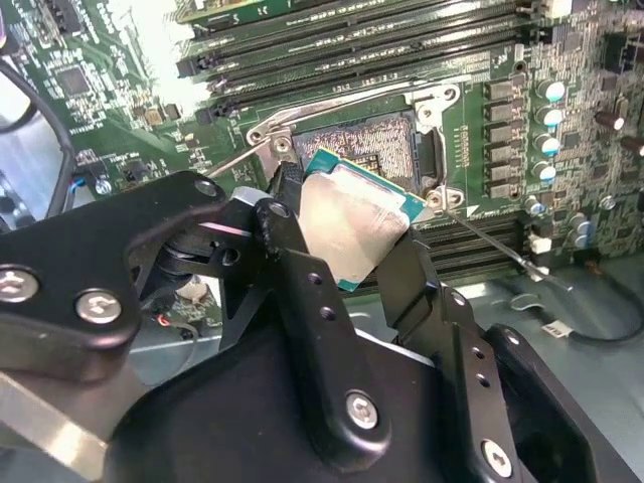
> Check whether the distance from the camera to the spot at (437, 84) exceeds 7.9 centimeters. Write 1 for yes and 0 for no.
1
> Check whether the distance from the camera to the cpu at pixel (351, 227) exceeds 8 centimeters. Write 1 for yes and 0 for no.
1
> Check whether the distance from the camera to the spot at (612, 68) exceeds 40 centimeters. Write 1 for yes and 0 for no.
0
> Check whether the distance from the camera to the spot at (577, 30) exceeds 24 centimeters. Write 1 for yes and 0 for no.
0
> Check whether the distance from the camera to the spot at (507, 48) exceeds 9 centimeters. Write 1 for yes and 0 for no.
1
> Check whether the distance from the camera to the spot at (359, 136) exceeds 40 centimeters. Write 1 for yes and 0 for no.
0
